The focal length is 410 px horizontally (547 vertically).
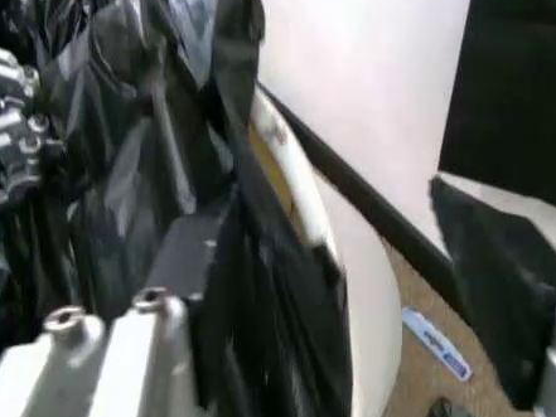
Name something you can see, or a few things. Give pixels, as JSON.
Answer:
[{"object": "garbage bag", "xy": [149, 154]}]

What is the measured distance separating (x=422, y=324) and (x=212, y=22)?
0.510 m

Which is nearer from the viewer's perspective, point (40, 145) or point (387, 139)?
point (40, 145)

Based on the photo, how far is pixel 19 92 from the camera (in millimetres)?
239

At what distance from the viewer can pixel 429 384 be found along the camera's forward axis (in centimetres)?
51.9

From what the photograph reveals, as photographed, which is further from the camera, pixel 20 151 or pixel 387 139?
pixel 387 139

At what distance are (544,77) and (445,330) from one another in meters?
0.320

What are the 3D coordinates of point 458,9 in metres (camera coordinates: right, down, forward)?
(0.193, -0.160, 0.428)

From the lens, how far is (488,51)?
33.1 cm

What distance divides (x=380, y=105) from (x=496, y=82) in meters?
0.245

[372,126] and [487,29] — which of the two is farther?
[372,126]

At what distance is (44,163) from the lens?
228 mm

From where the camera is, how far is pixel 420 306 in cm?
58.3

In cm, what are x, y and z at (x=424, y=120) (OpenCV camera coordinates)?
(18.9, -8.5, 51.9)

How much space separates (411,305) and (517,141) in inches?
10.81

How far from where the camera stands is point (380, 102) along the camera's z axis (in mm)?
576

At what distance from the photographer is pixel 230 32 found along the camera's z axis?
146 millimetres

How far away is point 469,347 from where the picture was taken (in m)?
0.540
